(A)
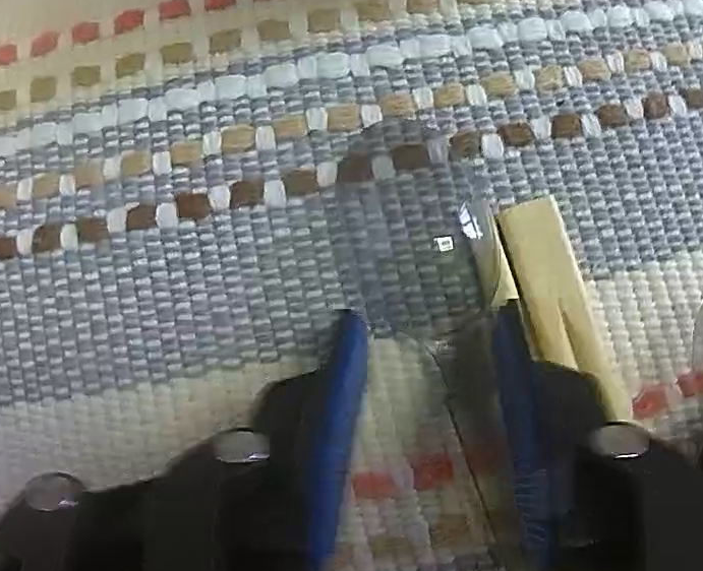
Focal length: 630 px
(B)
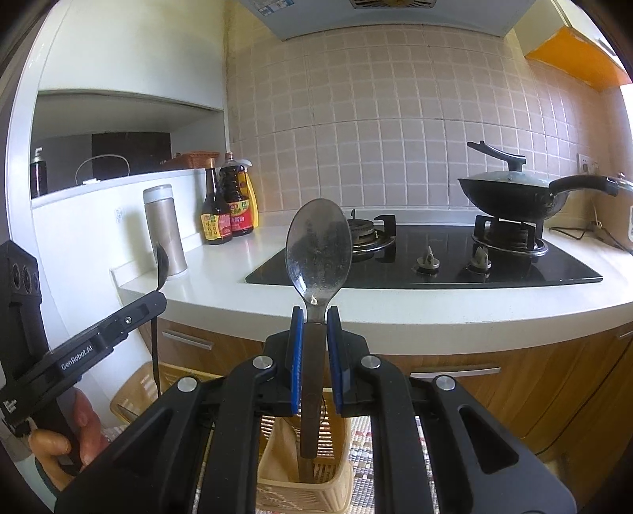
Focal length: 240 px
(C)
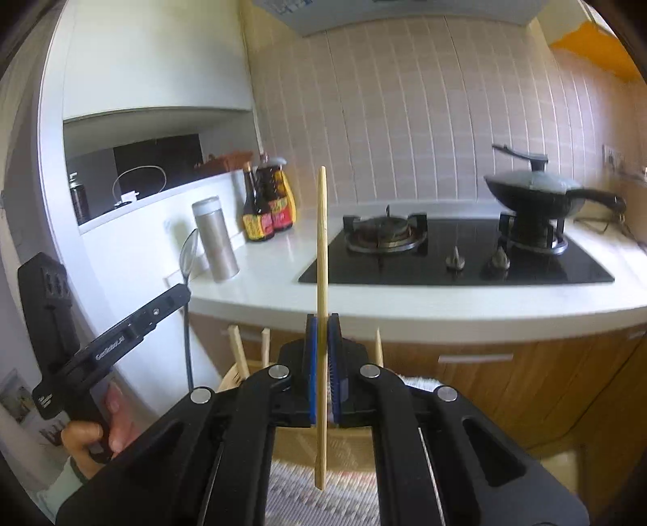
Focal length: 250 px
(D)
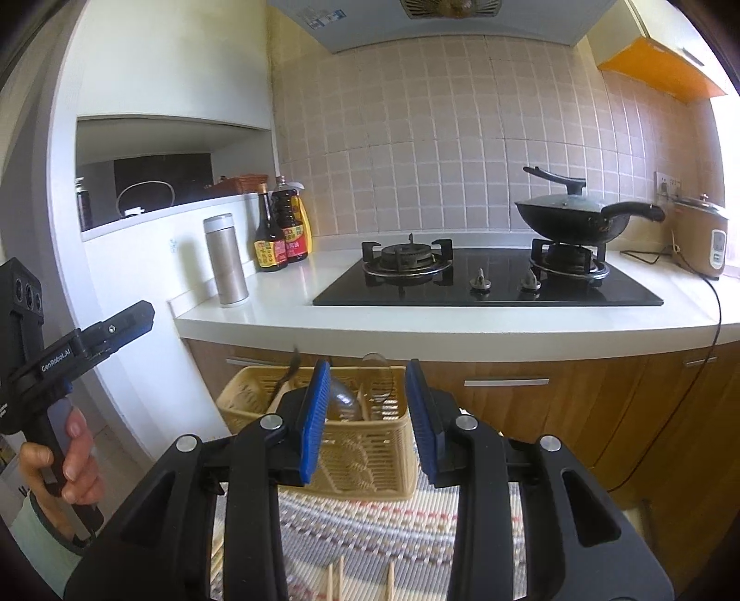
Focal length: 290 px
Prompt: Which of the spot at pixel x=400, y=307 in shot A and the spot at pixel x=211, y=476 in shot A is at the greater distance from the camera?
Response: the spot at pixel x=400, y=307 in shot A

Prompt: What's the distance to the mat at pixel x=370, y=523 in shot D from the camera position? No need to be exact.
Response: 24 cm

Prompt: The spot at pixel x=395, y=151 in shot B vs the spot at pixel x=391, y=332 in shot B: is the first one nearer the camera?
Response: no

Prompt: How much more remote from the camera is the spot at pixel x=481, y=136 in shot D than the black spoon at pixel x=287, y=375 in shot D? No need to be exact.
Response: 47 cm

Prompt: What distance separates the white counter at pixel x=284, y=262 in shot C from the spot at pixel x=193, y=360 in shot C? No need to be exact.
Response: 40 cm

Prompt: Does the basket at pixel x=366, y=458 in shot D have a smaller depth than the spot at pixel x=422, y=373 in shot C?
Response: yes

